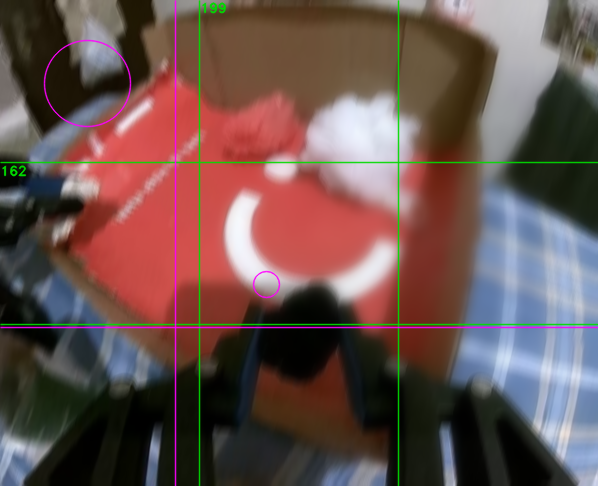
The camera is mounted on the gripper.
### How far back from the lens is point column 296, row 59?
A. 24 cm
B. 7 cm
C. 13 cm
A. 24 cm

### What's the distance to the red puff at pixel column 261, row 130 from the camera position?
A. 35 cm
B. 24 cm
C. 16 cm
B. 24 cm

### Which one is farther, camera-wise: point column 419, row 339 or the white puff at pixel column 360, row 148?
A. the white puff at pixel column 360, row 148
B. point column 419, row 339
A. the white puff at pixel column 360, row 148

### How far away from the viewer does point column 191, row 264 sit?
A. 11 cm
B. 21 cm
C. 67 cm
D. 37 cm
B. 21 cm

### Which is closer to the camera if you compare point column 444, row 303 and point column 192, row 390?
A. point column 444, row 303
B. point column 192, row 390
B. point column 192, row 390

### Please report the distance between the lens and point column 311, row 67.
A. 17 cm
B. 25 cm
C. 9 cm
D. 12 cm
B. 25 cm

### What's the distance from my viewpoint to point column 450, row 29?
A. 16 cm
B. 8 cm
A. 16 cm

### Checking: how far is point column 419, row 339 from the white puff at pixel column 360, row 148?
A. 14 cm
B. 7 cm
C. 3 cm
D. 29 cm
A. 14 cm

